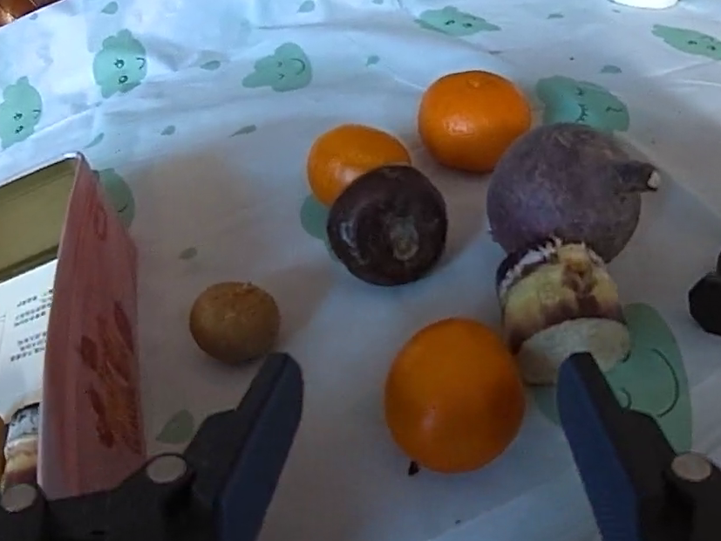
Which would the camera see as farther away: the orange at <455, 393> or the small dark fruit at <388, 226>?
The small dark fruit.
If I'm looking through this camera, how far away is the small brown fruit at <235, 322>?
146 mm.
Give me the width of the orange at <455, 393>, please.
33 mm.
For my lab report, what is the width of the small dark fruit at <388, 226>?
38 mm.
Compute the depth of the pink tin at <91, 296> in camera coordinates.
138 mm.
